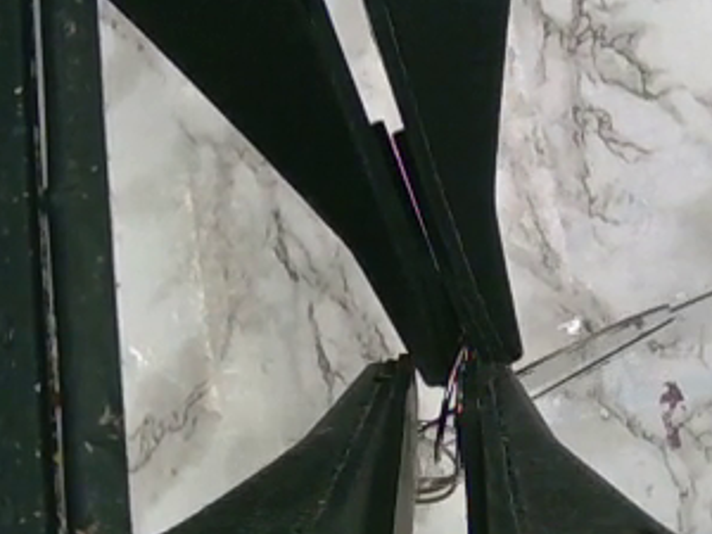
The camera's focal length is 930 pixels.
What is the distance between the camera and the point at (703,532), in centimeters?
about 33.1 cm
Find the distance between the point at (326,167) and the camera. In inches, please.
about 4.8 in
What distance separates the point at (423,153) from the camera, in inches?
about 4.9 in
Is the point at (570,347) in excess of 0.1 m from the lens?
yes
